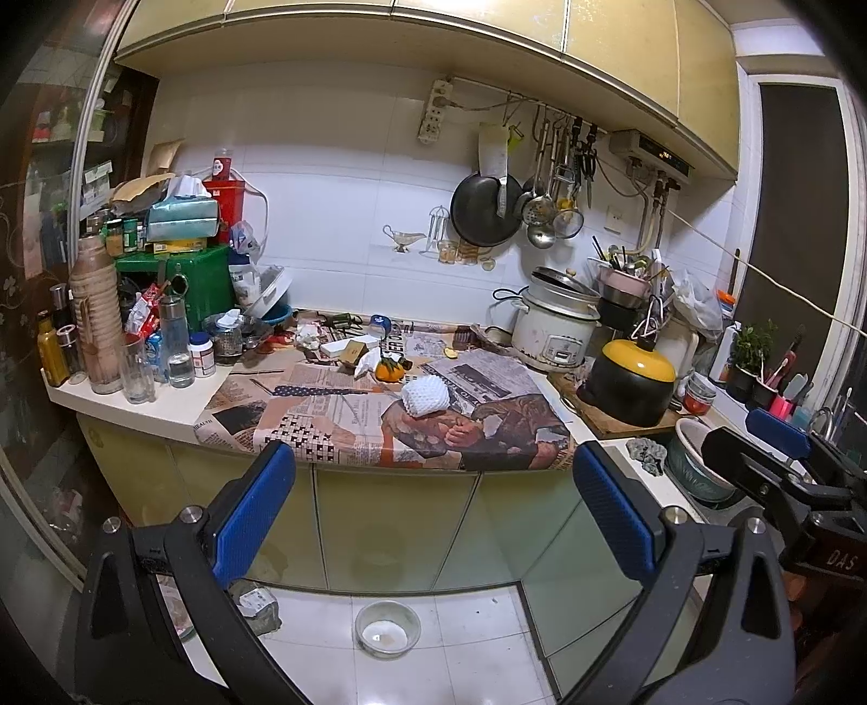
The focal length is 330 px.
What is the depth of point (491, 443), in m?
0.618
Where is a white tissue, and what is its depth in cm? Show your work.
Pixel: (426, 395)
Endpoints: (403, 402), (447, 388)
Size in the image = √((447 − 403)² + (402 − 388)²) = 46 px
Real size ≈ 9.4 cm
Distance = focal length × real size ÷ size in the image = 330 × 9.4 ÷ 46 = 67.4 cm
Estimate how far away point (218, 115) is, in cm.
66.0
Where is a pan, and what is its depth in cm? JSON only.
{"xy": [477, 221], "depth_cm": 89.3}
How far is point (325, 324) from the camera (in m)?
0.978
